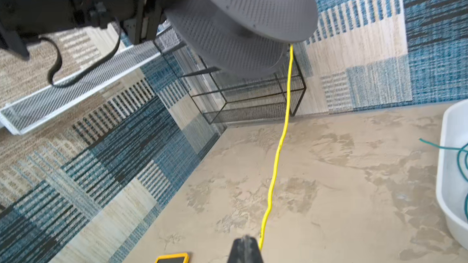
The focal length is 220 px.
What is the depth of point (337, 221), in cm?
37.0
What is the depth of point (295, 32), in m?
0.25
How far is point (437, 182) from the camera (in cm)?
27.7
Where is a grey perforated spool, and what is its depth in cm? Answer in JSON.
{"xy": [231, 49], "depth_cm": 27.8}
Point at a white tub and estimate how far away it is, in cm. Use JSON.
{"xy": [467, 125], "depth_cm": 36.7}
